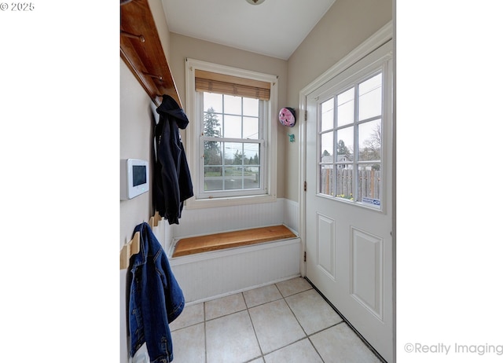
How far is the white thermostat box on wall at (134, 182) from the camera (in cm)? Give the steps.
Opposite edges: (131, 158), (131, 199)
Actual size: about 14.9 cm
Size in pixels = 199 - 158 = 41 px
Focal length: about 170 px
Depth = focal length * actual size / size in pixels = 170 * 14.9 / 41 = 61.8 cm
